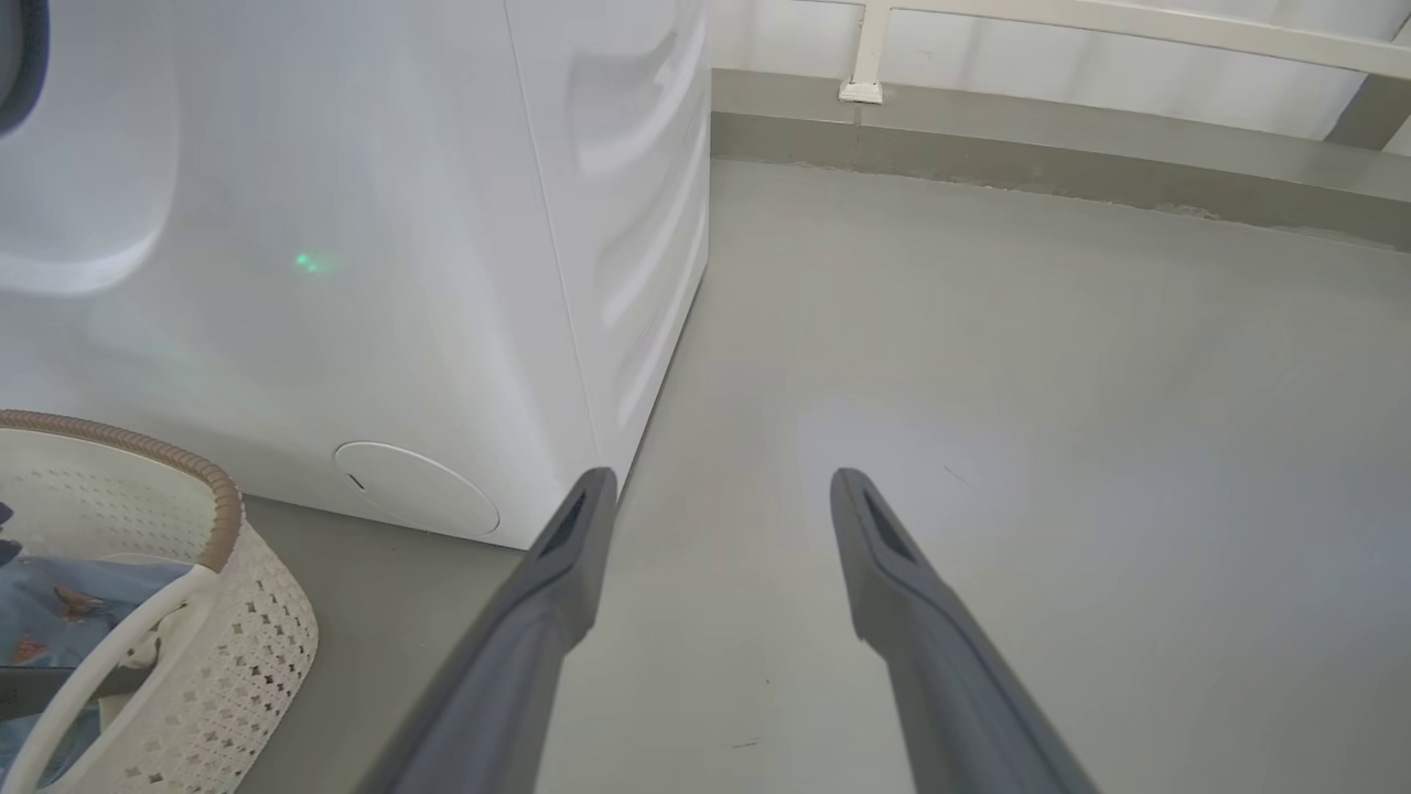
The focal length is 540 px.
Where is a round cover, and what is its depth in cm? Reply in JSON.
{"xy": [417, 487], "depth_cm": 33.2}
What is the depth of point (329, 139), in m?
0.166
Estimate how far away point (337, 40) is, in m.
0.144
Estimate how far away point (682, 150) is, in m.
0.428
